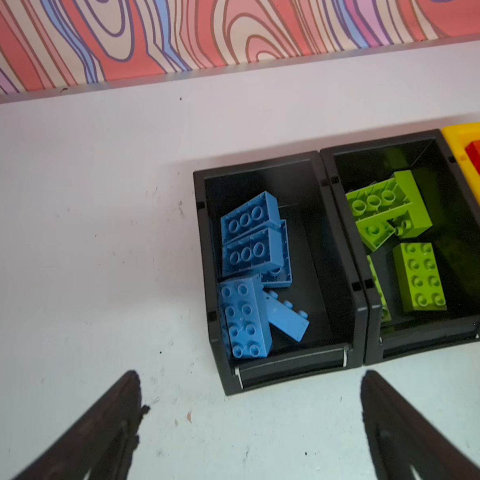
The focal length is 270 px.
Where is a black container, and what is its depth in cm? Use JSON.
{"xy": [326, 292], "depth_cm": 26.5}
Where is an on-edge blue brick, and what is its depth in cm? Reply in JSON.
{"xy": [241, 304], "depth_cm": 23.3}
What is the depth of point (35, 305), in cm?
28.9
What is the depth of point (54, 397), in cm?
25.7
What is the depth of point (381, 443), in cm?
8.0
